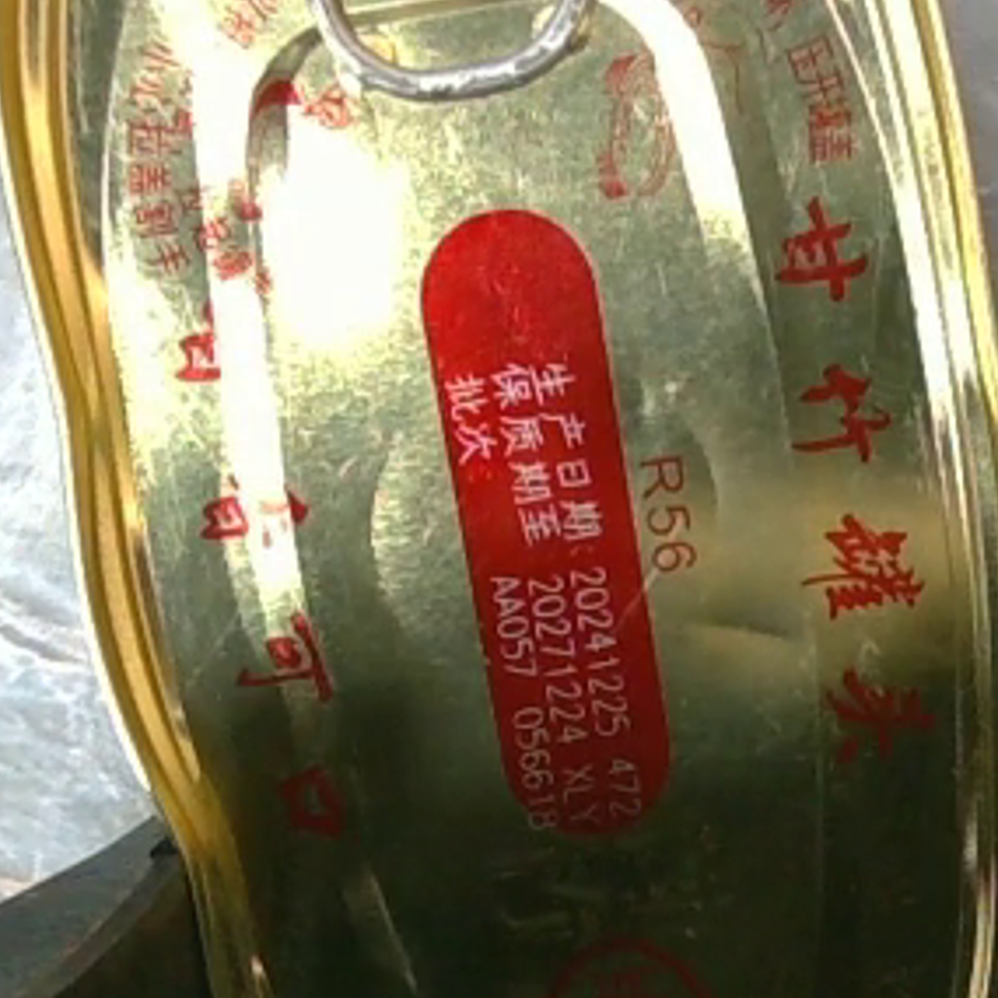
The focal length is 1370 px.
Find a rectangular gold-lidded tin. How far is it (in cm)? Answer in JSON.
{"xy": [488, 166], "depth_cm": 10.3}
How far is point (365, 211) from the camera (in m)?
0.104
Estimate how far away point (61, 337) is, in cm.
10.5
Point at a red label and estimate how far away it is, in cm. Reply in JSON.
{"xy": [513, 306], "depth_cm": 10.4}
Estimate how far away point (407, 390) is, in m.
0.106
